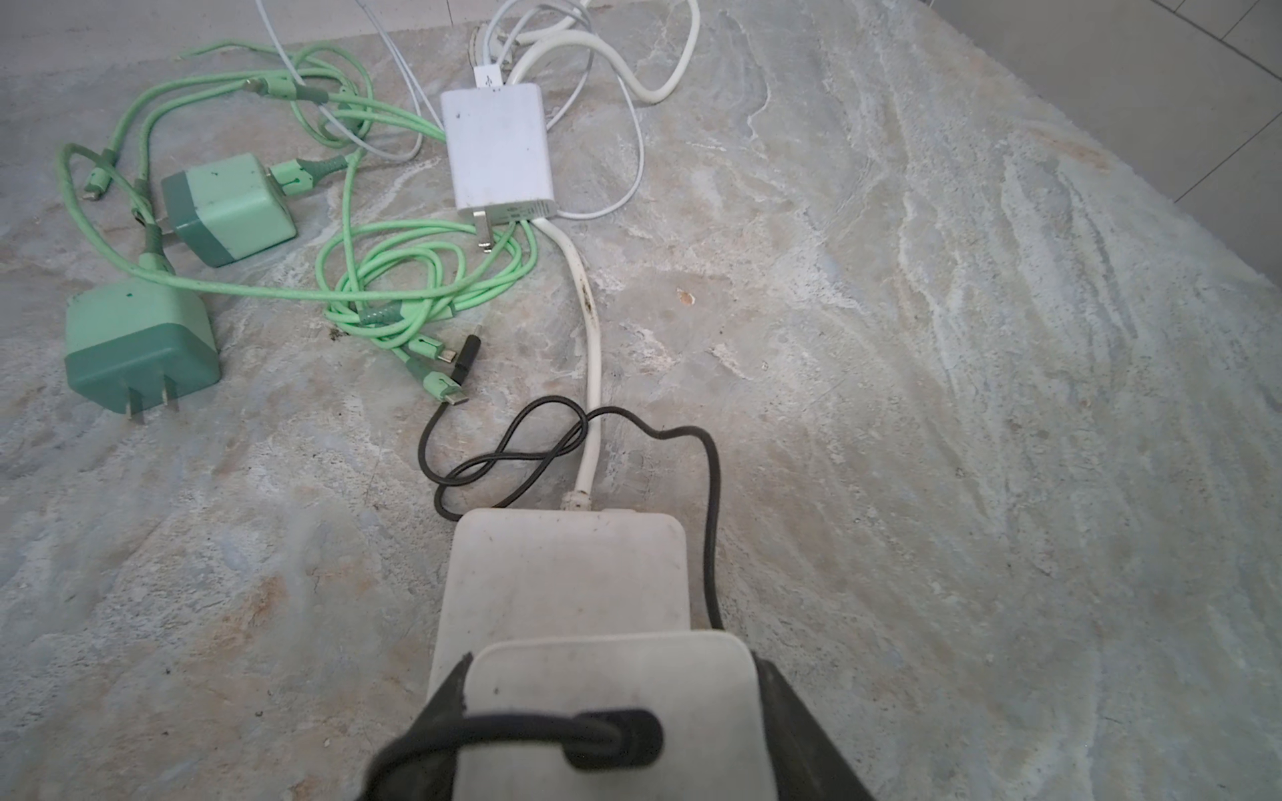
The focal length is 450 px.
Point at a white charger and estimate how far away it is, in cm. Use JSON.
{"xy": [496, 129], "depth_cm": 21.9}
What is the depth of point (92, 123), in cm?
28.4
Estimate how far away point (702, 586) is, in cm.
17.6
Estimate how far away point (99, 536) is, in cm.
17.4
